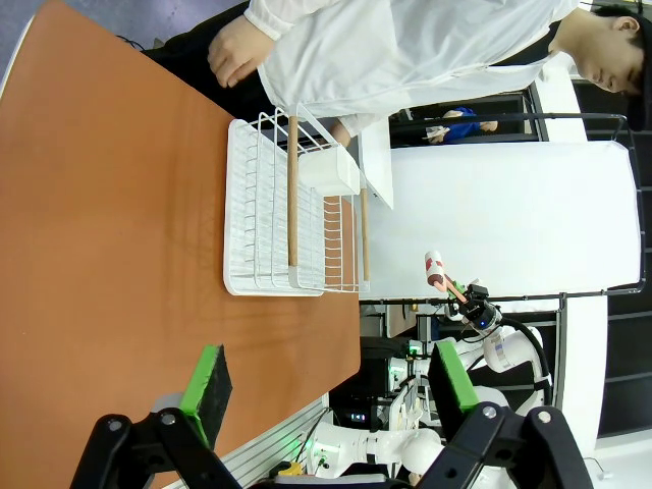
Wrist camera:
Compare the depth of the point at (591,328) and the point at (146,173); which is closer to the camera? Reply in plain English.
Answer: Of the two, the point at (591,328) and the point at (146,173), the one nearest the camera is the point at (146,173).
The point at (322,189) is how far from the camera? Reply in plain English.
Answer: The range from the camera to the point at (322,189) is 91.9 centimetres.
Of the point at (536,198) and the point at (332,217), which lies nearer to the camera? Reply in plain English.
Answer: From the camera's viewpoint, the closer of the point at (536,198) and the point at (332,217) is the point at (332,217).
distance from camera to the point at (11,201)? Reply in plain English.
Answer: The point at (11,201) appears at a camera distance of 25.7 centimetres.
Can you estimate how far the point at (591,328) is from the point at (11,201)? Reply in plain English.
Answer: The point at (11,201) and the point at (591,328) are 344.7 centimetres apart.
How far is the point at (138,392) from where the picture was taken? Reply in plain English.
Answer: The range from the camera to the point at (138,392) is 38.4 centimetres.
